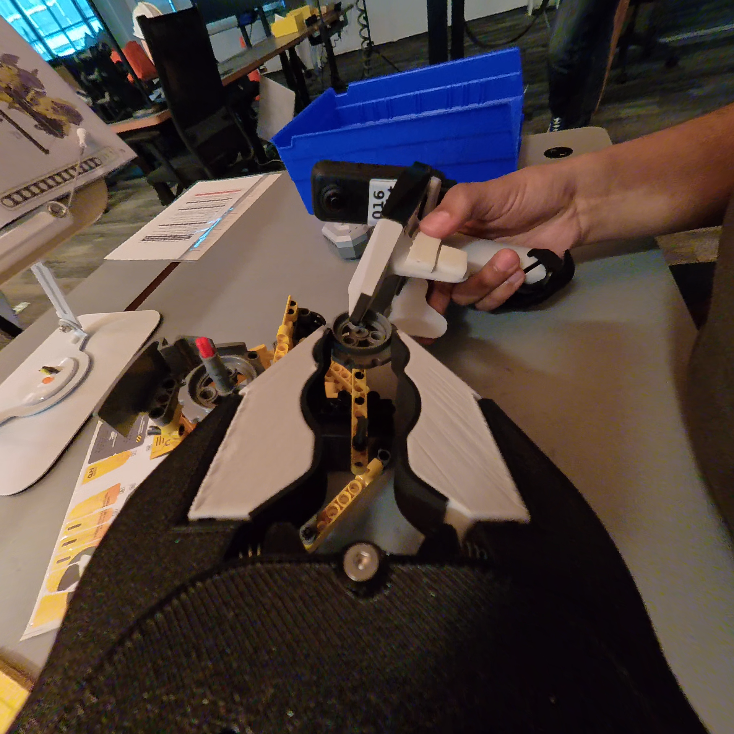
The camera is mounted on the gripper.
Q: How far away from the viewer does pixel (467, 45) sit, in metres? Number only.
A: 3.816
Q: Depth difference? the desk at pixel (556, 397) vs. the yellow toy at pixel (357, 401). (in metres) Number only.
A: 0.059
Q: how far between the yellow toy at pixel (357, 401) and the grey wheel at pixel (361, 339)
(in metres) Number only.
A: 0.032
Q: What depth does the camera see the grey wheel at pixel (361, 339) at, in metres? Number only.
A: 0.145
